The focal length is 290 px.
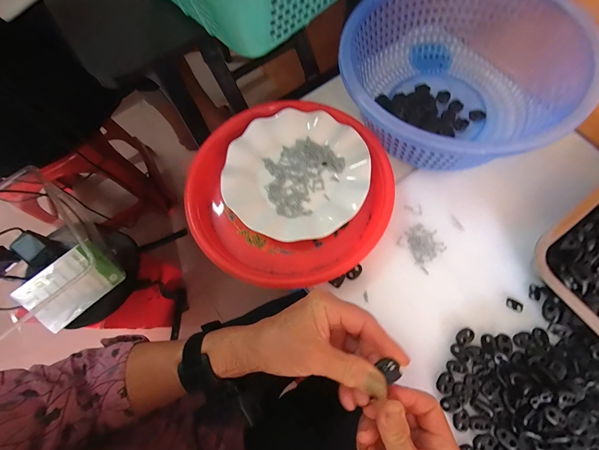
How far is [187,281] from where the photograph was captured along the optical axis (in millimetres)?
1042

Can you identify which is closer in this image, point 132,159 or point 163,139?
point 132,159

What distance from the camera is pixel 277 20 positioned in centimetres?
30.5

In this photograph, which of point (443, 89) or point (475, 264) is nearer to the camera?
point (475, 264)

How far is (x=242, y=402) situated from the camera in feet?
0.92

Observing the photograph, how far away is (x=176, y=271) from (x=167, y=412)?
688 millimetres

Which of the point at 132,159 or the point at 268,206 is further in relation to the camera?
the point at 132,159

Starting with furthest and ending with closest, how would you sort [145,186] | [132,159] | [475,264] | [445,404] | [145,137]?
[145,137] → [132,159] → [145,186] → [475,264] → [445,404]

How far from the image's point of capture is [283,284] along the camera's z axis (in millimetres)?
327

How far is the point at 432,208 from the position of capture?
37.4cm

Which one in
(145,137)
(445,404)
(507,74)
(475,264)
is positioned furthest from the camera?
(145,137)

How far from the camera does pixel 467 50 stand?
0.44 m

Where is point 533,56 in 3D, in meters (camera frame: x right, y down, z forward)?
(0.302, -0.217, 0.377)

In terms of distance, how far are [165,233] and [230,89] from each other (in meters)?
0.69

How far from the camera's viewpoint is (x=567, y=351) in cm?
31.7

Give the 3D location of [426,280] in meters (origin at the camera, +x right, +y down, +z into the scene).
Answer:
(0.150, 0.066, 0.346)

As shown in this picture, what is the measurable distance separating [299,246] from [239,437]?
11.43 inches

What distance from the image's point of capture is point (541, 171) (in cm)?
39.7

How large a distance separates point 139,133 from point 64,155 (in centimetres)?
76.1

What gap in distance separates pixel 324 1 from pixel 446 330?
40.4 centimetres

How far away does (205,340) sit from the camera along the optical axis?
0.937ft

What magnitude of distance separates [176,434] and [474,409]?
352mm

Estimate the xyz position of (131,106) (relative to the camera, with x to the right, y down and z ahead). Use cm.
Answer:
(-72.4, -50.8, 125.6)
